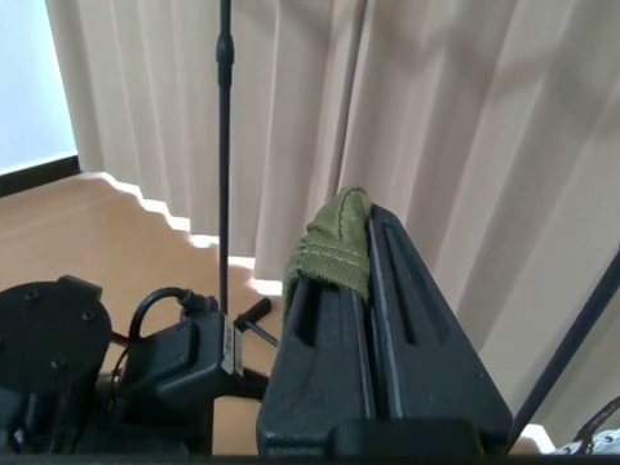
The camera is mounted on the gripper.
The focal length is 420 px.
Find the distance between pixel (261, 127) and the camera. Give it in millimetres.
1101

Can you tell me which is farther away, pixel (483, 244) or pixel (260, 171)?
pixel (260, 171)

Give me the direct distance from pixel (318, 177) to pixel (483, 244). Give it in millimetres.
418

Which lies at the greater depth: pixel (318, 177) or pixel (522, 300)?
pixel (318, 177)

